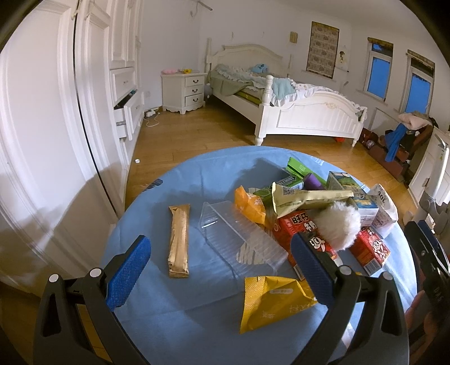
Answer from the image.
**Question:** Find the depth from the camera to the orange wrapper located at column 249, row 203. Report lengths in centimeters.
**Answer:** The orange wrapper located at column 249, row 203 sits 21.4 centimeters from the camera.

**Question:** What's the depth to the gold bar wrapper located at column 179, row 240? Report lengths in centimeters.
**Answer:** The camera sees the gold bar wrapper located at column 179, row 240 at a depth of 20.2 centimeters.

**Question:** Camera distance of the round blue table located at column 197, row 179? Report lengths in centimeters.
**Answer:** In this image, the depth of the round blue table located at column 197, row 179 is roughly 30.1 centimeters.

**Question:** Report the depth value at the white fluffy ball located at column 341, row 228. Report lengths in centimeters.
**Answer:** The white fluffy ball located at column 341, row 228 has a depth from the camera of 16.0 centimeters.

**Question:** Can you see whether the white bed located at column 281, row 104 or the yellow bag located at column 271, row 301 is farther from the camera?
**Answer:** Comparing the white bed located at column 281, row 104 with the yellow bag located at column 271, row 301, the object at greater depth is the white bed.

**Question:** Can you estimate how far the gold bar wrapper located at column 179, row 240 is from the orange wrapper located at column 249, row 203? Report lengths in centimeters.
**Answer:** Measured in 3D, the distance from the orange wrapper located at column 249, row 203 to the gold bar wrapper located at column 179, row 240 is 9.9 centimeters.

